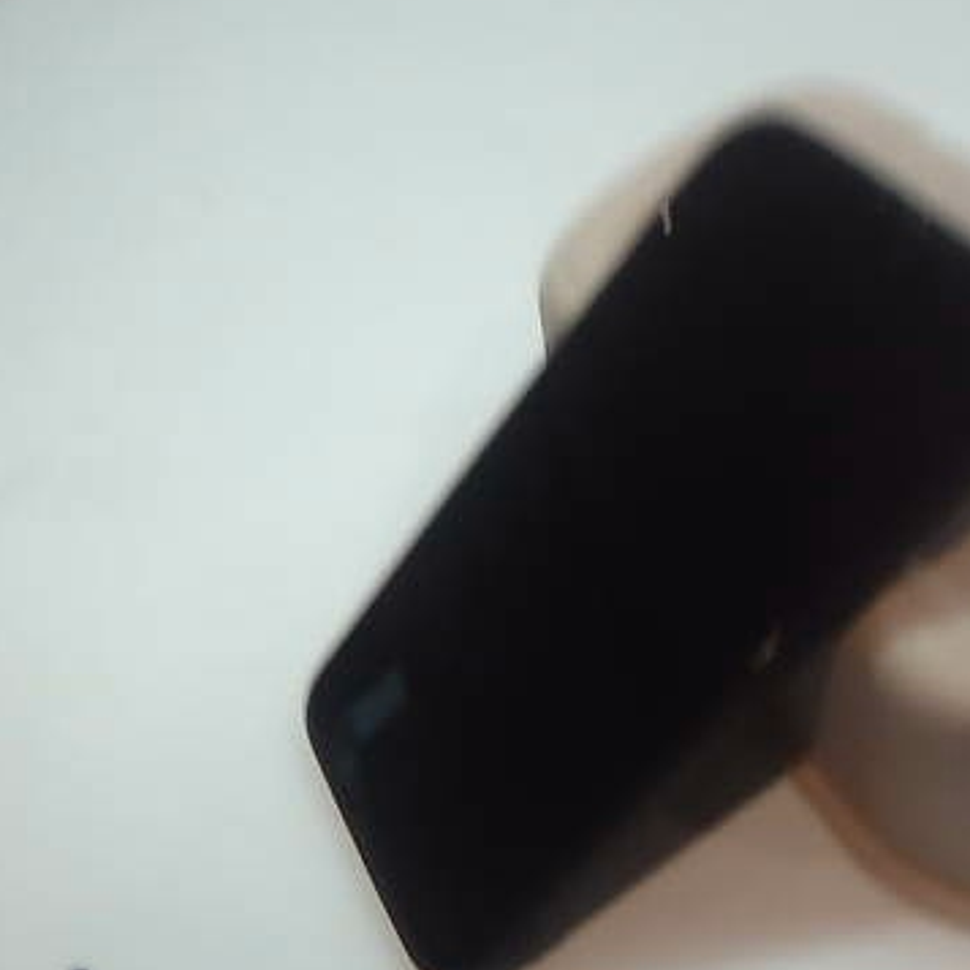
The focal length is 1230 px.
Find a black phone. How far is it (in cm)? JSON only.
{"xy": [800, 368], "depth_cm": 19.3}
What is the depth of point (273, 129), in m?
0.42
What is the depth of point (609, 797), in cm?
21.1
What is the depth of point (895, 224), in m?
0.18
